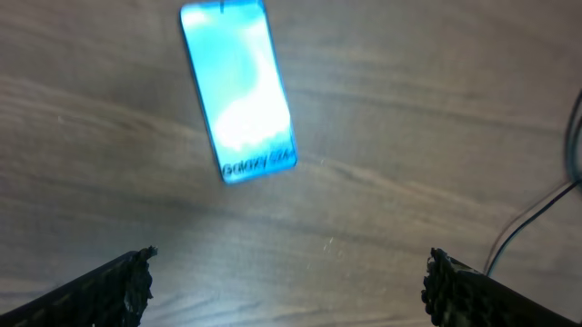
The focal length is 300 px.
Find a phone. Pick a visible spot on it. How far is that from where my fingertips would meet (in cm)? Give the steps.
Where the fingertips would meet: pixel (288, 268), depth ≈ 9.5 cm
Phone: pixel (225, 25), depth ≈ 25.6 cm
Forward = object depth - fingertip depth = 25.6 - 9.5 = 16.1 cm
Right of the fingertips ≈ -5.7 cm
Down from the fingertips ≈ -15.4 cm
Total distance = √(forward² + right² + down²) = √(16.1² + (-5.7)² + (-15.4)²) = 23.0 cm
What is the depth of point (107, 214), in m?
0.26
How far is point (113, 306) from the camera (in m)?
0.08
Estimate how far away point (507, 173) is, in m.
0.38
